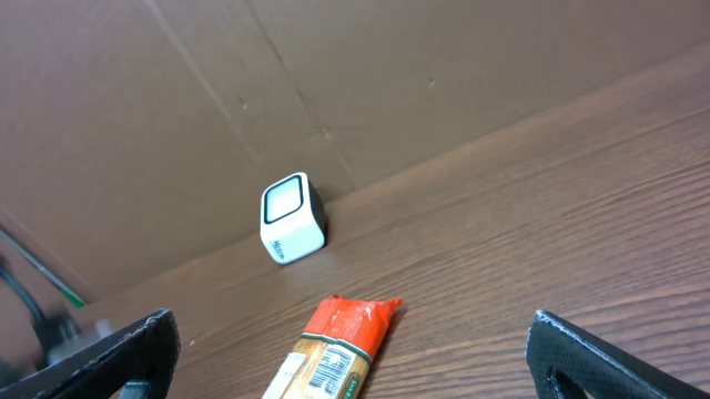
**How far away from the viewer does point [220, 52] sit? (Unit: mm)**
583mm

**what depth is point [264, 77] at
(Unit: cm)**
59.5cm

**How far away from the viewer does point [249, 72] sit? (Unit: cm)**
59.5cm

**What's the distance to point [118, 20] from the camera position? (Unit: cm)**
57.6cm

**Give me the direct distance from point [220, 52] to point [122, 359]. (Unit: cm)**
60.2cm

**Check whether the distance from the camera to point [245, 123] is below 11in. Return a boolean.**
false

